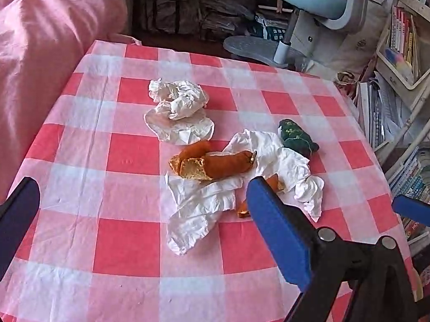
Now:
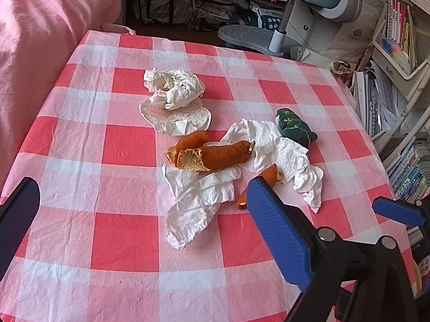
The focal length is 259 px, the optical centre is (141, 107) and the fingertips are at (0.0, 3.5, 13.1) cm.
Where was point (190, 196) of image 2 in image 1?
[192, 204]
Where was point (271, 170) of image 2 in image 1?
[273, 180]
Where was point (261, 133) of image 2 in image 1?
[263, 143]
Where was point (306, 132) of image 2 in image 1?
[307, 143]
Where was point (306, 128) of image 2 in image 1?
[307, 138]
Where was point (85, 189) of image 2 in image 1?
[89, 194]
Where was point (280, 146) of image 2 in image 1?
[282, 156]
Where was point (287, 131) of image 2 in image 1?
[289, 141]
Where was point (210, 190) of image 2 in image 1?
[212, 198]
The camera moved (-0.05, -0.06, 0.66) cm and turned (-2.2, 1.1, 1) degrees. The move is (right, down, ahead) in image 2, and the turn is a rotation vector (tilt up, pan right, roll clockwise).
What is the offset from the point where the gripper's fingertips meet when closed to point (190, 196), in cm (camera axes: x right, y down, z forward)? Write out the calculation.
In image 1: (192, 204)
Lens distortion: small
Corrected for the turn = (192, 204) rotated by (2.2, -1.1, -1) degrees = (188, 192)
Shift in y = 192 - 196 = -4 px, too small to triangulate
Estimated depth ≈ 21.7 cm
Right of the camera ≈ 4.3 cm
Down from the camera ≈ 7.9 cm
Offset = (right, down, depth) - fingertips = (4.3, 7.9, 21.7) - (0.0, 3.5, 13.1) = (4.3, 4.4, 8.6) cm
Between the fingers? no
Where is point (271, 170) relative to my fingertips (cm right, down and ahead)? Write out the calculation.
In image 1: (273, 180)
Lens distortion: too large to triangulate
Estimated depth ≈ 24.0 cm
Right of the camera ≈ 13.6 cm
Down from the camera ≈ 6.6 cm
Offset = (right, down, depth) - fingertips = (13.6, 6.6, 24.0) - (0.0, 3.5, 13.1) = (13.6, 3.1, 10.9) cm
Between the fingers? no
